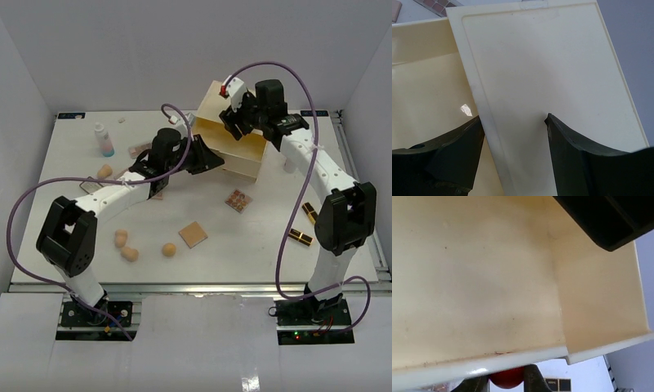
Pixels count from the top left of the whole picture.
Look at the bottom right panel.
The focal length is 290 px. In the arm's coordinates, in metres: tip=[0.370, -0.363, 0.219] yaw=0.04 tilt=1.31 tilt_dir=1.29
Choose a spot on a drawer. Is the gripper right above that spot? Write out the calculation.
Drawer: at (434, 269)
Where the gripper would land: (507, 371)
Error right in the image ~ -0.030 m
Error up in the image ~ 0.054 m
Image right, in the arm's axes = (cos(yaw), sin(yaw)) = (cos(0.04), sin(0.04)) = (0.999, 0.040)
Image up, in the arm's axes = (-sin(yaw), cos(yaw)) = (-0.040, 0.999)
Move = error right * image right + error up * image up = -0.030 * (0.999, 0.040) + 0.054 * (-0.040, 0.999) = (-0.032, 0.053) m
Target = tip + move = (0.370, -0.363) + (-0.032, 0.053) = (0.338, -0.310) m
Length of the move = sqrt((-0.032)**2 + 0.053**2) = 0.062 m
Lined up (within 0.02 m)? 0.062 >= 0.02, so no
